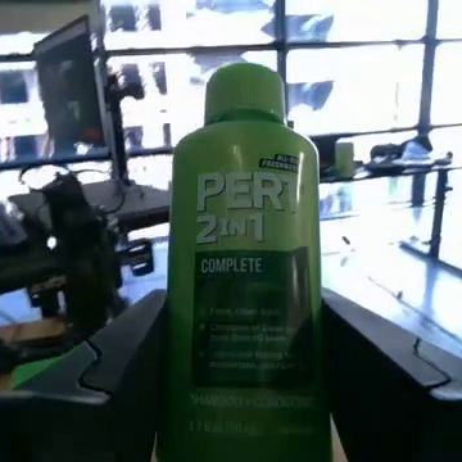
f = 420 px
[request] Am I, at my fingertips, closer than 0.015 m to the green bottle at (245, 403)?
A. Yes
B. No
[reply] B
